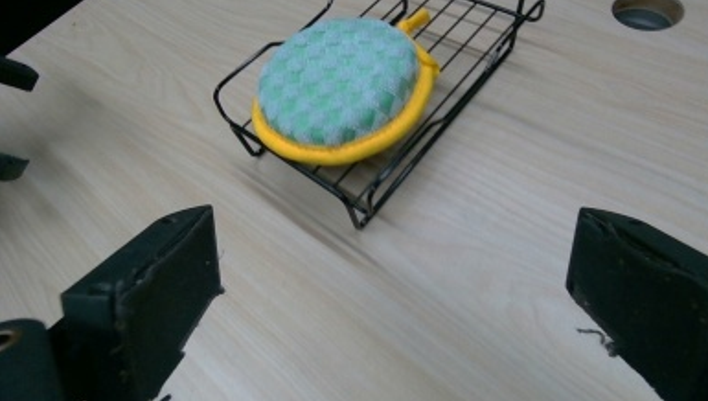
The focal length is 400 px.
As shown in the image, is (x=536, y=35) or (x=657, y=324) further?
(x=536, y=35)

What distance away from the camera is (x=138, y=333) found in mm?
63

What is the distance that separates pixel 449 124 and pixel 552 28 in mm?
127

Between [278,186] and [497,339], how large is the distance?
178 mm

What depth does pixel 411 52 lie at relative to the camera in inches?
9.79

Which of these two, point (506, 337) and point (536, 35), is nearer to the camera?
point (506, 337)

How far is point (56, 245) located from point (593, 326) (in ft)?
1.235

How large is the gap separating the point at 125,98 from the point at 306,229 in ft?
0.799

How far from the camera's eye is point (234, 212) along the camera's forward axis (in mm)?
294

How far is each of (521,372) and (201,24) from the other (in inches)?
16.66

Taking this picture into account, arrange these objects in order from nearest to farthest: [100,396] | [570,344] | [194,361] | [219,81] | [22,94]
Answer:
1. [100,396]
2. [570,344]
3. [194,361]
4. [219,81]
5. [22,94]

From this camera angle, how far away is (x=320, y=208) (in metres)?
0.281

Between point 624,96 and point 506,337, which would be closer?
point 506,337

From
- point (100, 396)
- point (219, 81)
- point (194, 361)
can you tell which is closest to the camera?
point (100, 396)

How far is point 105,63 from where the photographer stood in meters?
0.417

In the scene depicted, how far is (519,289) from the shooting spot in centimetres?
22.9

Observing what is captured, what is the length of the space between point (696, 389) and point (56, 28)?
2.036ft

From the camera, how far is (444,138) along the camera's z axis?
0.950 ft

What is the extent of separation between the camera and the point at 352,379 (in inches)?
8.79

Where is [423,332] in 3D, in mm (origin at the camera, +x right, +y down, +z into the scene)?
(40, 75, 228)

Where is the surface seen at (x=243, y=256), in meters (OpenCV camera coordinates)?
(-0.075, 0.038, 0.275)

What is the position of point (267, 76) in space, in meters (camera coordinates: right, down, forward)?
(-0.056, -0.081, 0.261)

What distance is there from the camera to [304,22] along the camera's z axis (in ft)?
1.262
